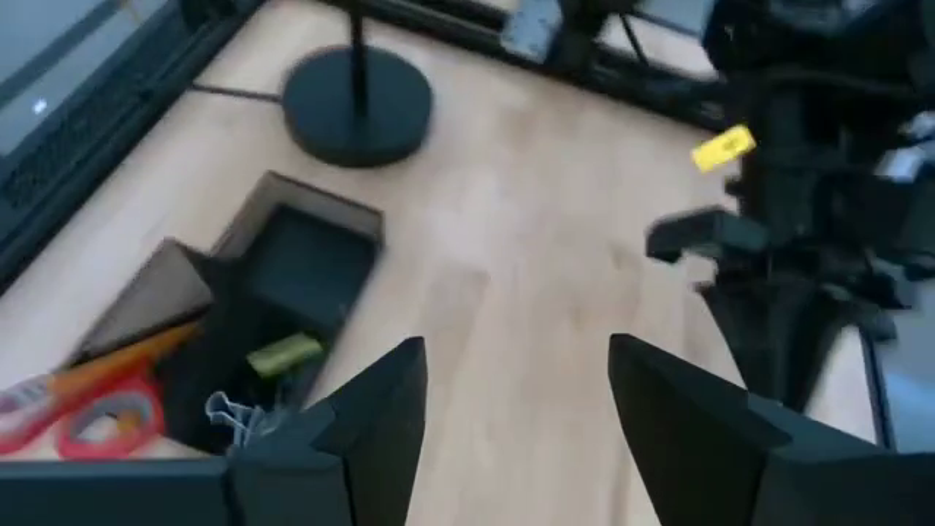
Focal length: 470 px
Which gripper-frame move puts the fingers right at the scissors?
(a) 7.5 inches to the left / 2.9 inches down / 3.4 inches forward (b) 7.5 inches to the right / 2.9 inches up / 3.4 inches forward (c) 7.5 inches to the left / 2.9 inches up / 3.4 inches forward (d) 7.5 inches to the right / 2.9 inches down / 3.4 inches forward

(a)

